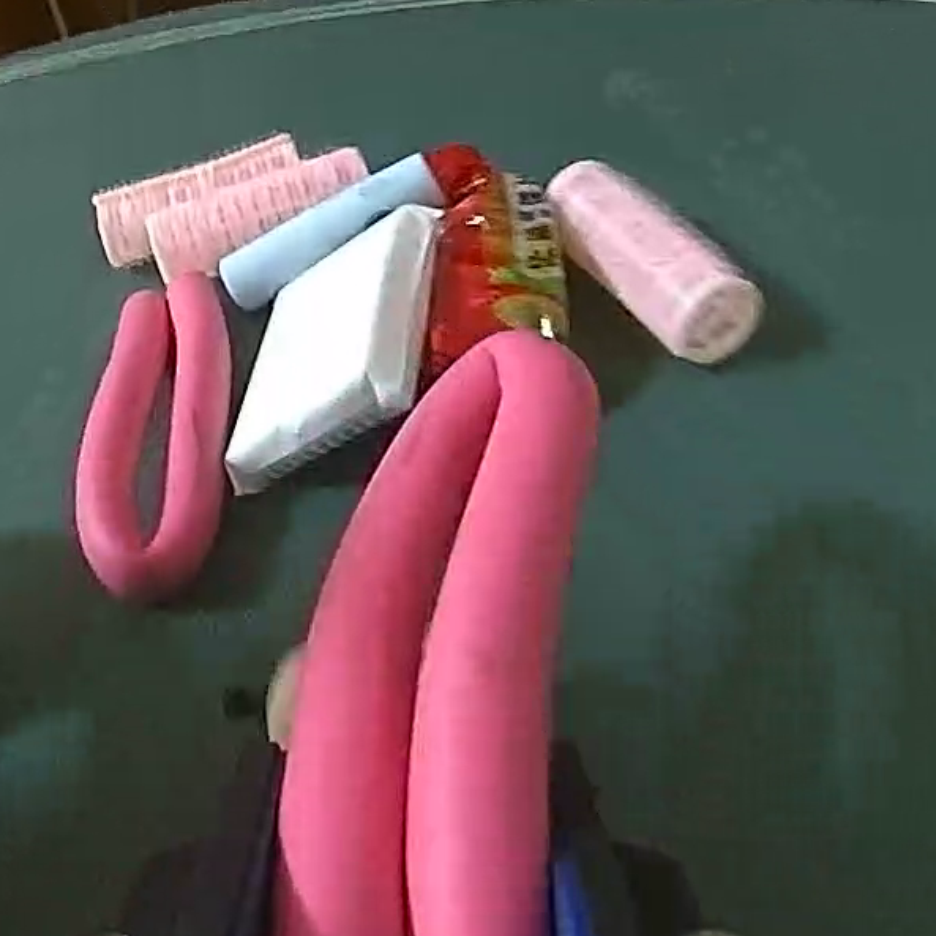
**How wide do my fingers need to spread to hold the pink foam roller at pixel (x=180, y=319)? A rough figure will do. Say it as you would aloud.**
Three centimetres

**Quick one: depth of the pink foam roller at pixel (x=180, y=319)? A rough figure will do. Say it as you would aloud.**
Twenty-six centimetres

